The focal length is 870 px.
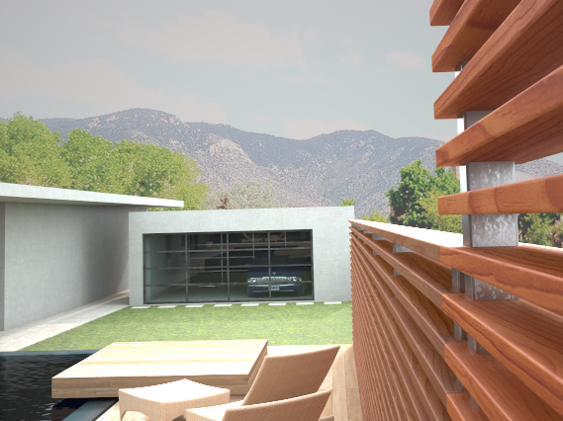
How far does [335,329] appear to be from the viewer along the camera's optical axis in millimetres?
19264

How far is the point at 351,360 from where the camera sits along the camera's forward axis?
11148mm

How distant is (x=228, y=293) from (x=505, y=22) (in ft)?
84.8

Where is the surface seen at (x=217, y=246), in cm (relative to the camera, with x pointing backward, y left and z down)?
(-2660, 193, 107)

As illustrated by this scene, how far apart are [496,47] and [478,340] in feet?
1.37

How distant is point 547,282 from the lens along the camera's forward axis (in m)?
0.77

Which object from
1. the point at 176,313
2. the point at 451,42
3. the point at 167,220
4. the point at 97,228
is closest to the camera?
the point at 451,42

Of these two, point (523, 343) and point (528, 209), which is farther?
point (523, 343)

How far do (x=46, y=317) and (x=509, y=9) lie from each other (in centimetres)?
2355

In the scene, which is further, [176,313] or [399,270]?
[176,313]

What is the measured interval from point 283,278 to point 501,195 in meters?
25.6

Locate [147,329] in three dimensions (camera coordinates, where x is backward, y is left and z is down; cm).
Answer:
(-2030, 303, 269)

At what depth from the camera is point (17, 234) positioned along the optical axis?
70.6ft

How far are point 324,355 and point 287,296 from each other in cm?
1987

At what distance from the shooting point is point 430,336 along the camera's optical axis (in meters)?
1.78

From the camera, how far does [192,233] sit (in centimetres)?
2661

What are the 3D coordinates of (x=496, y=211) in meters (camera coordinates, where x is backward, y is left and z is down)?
(-1.00, -0.25, 0.00)

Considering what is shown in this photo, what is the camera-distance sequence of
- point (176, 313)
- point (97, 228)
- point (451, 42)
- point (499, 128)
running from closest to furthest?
point (499, 128) < point (451, 42) < point (176, 313) < point (97, 228)

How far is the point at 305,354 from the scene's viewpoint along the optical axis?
6.50 m

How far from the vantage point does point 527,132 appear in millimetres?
931

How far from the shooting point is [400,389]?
2.92 meters

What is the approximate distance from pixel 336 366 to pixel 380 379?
6697mm

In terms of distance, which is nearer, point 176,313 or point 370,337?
point 370,337
